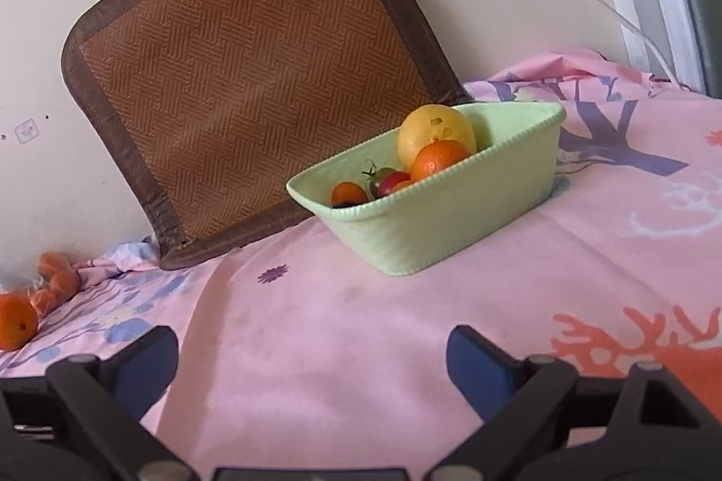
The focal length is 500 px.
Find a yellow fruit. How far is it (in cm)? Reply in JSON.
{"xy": [429, 124], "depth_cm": 37.2}
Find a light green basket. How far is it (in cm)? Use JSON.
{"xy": [426, 222], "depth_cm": 26.8}
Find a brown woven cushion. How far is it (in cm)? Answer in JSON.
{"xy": [275, 43], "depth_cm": 51.4}
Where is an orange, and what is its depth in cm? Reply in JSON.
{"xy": [6, 318], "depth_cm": 44.4}
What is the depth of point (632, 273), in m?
0.19
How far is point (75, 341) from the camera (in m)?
0.41
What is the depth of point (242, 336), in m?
0.30
